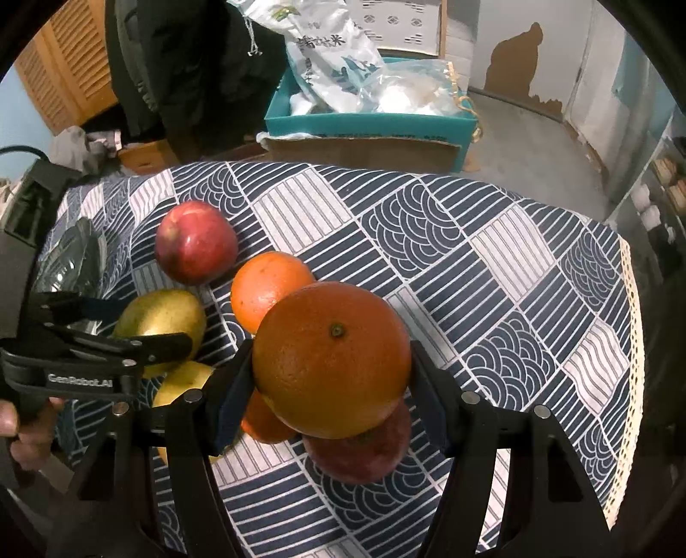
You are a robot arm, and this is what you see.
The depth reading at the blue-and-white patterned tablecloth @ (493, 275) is 7.9 inches.
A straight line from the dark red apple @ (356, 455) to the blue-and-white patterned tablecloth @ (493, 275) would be 7.1 inches long.
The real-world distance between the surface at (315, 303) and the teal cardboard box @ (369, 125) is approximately 14.2 inches.
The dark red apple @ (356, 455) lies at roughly 4.5 inches from the camera.
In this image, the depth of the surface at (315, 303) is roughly 3.9 inches.
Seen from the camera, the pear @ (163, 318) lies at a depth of 6.0 inches.
